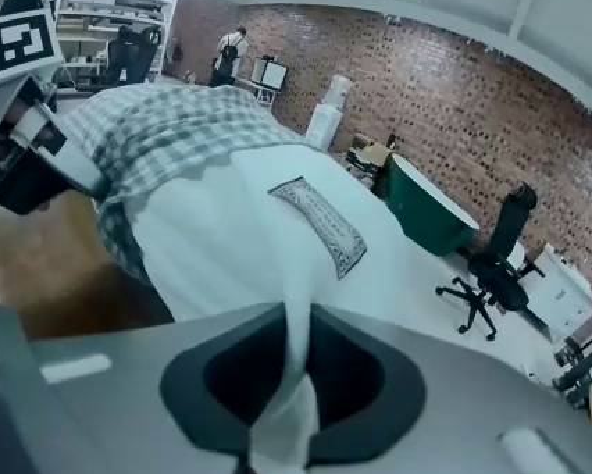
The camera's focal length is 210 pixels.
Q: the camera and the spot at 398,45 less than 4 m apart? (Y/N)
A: Y
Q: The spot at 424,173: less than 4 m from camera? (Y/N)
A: Y
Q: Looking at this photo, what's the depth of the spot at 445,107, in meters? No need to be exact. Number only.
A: 2.1
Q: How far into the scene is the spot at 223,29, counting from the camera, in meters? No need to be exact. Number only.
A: 3.7
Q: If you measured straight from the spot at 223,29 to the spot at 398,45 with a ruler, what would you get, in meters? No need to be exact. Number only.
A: 4.7
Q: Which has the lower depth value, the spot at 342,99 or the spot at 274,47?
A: spot at 342,99
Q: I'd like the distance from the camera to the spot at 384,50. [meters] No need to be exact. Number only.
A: 2.2
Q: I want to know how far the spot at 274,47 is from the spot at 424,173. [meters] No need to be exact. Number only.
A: 3.8
